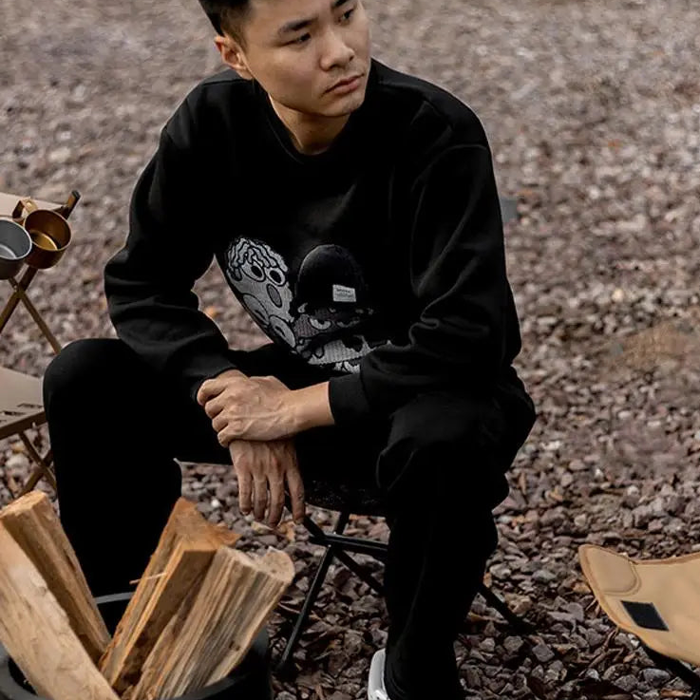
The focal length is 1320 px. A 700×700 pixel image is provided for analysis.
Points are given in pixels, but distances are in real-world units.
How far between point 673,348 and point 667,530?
3.89 ft

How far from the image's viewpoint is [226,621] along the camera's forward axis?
2.02m

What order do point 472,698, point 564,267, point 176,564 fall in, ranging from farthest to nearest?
point 564,267
point 472,698
point 176,564

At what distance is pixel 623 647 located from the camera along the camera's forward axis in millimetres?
2988

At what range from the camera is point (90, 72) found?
704cm

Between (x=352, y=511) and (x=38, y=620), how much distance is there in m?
0.79

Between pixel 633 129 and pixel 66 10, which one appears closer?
pixel 633 129

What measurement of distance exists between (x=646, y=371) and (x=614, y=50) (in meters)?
3.03

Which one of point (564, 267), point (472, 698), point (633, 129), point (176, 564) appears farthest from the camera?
point (633, 129)

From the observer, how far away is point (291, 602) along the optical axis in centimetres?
325

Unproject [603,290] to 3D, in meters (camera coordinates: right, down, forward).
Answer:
(0.95, -0.22, 4.95)

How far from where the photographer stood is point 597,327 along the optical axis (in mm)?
4711

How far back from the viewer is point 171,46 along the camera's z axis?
24.3 feet

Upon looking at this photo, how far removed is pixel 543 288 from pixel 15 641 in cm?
328

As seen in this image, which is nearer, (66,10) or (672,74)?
(672,74)

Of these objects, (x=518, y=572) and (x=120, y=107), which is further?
(x=120, y=107)

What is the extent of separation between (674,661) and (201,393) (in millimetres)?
1006

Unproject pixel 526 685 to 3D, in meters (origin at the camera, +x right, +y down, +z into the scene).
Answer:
(0.39, 0.73, 2.88)

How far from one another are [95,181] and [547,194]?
1988mm

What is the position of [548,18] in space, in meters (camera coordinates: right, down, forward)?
(1.11, -1.85, 7.41)

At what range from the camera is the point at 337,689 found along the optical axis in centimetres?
291

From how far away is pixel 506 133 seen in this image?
6119 millimetres

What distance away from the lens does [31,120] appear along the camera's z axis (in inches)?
255
